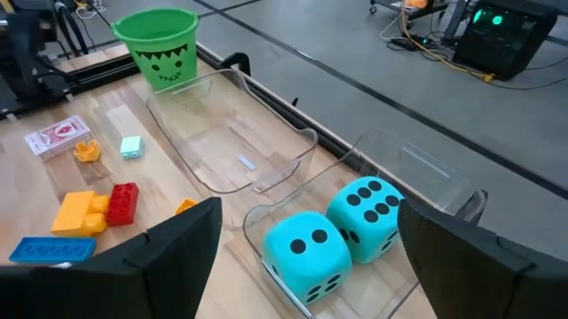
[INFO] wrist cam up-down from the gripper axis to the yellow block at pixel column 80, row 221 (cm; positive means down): 16.0
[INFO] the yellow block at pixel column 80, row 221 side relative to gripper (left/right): left
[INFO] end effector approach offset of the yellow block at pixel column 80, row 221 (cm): 23.9
